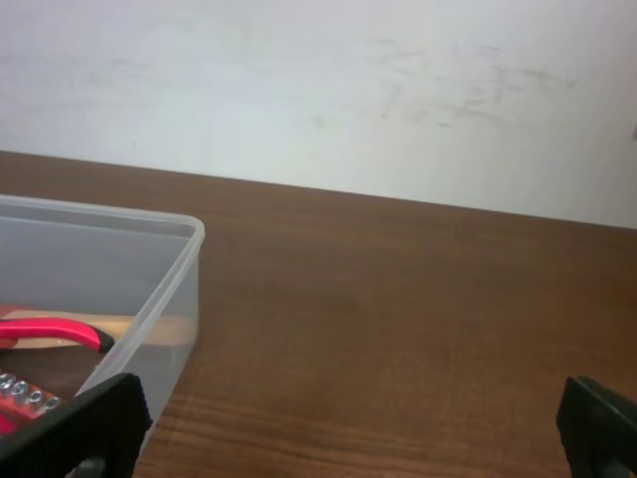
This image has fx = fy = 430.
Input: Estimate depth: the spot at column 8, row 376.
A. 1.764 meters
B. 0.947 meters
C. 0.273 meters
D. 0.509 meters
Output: C
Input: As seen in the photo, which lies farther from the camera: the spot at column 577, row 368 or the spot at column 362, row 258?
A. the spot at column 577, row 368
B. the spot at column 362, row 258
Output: B
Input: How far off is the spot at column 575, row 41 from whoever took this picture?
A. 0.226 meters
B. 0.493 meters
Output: B
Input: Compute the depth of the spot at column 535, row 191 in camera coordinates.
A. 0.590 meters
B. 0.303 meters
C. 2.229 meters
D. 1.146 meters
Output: A
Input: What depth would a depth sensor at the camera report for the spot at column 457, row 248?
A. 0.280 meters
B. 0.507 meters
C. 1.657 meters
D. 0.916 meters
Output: B
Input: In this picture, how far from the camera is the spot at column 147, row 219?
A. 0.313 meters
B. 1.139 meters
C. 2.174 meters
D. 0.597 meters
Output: A
